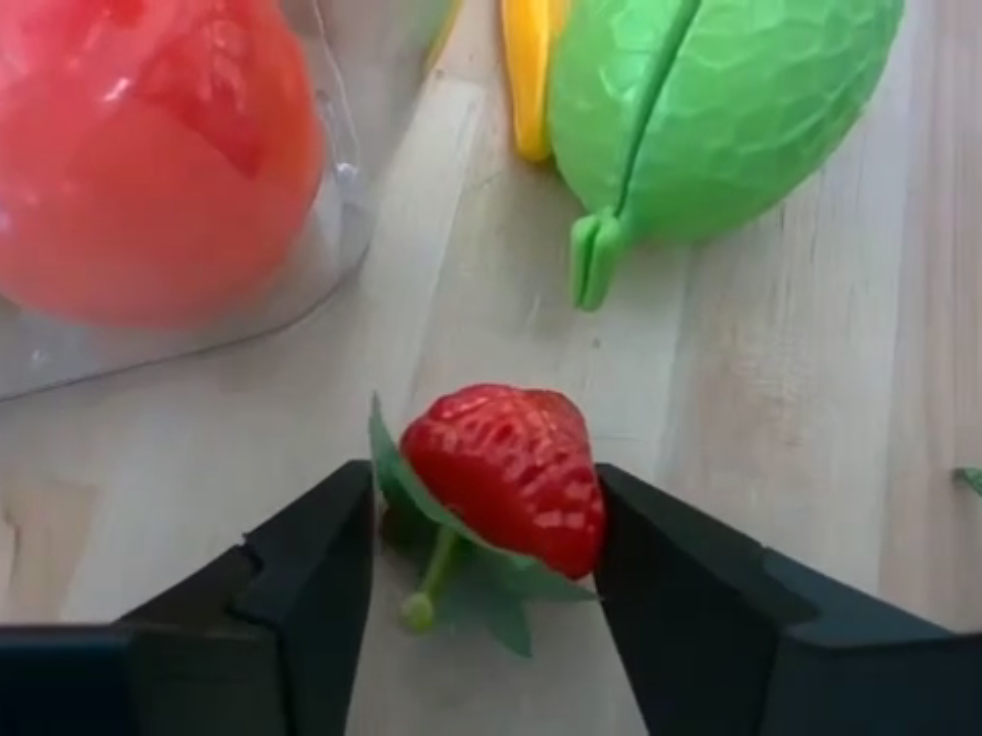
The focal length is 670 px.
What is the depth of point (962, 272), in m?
0.14
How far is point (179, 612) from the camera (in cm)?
6.0
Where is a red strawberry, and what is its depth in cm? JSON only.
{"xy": [494, 446], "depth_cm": 9.7}
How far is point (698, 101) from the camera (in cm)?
9.2
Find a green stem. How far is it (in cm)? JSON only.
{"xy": [972, 477], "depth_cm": 12.5}
